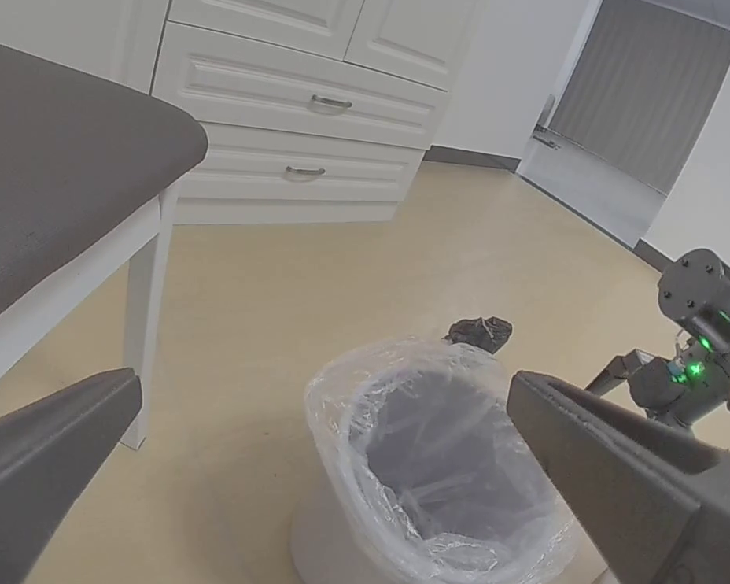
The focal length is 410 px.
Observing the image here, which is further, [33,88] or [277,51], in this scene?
[277,51]

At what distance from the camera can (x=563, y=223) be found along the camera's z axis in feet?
6.658

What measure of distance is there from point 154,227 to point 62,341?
416mm

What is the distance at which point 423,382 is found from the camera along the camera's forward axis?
45.0 centimetres

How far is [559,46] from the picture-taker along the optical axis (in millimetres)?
2068

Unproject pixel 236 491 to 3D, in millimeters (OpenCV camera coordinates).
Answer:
(-156, 262, 505)

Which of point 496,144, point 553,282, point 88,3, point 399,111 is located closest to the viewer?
point 88,3

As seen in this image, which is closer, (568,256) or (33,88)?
(33,88)

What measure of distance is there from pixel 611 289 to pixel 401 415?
4.727 ft

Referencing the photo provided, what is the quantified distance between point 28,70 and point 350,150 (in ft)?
2.707

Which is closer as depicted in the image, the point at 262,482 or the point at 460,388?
the point at 460,388

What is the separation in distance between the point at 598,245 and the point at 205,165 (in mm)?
1927

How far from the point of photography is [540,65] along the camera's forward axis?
2.079m

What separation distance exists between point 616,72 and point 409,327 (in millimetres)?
5933

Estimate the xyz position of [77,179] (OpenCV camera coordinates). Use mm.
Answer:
(-128, -44, 151)

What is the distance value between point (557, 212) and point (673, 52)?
4.361 m

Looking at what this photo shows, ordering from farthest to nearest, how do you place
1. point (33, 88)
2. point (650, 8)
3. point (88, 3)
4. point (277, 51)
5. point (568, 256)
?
1. point (650, 8)
2. point (568, 256)
3. point (277, 51)
4. point (88, 3)
5. point (33, 88)

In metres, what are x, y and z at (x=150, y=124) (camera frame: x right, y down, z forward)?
(-0.137, -0.101, 0.222)

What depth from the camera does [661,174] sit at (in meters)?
4.548

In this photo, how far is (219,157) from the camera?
0.797m

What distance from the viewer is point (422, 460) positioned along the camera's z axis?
1.591ft

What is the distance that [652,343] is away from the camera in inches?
51.24

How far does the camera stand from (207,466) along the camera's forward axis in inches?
20.23
